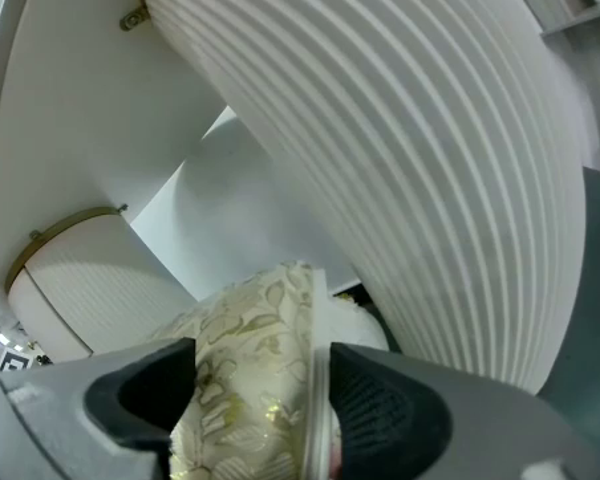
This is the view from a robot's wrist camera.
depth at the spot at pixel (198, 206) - 59.7 cm
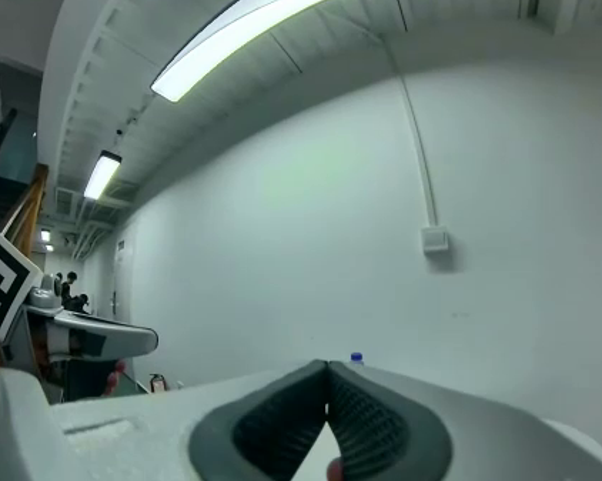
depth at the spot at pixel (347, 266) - 92.9 cm
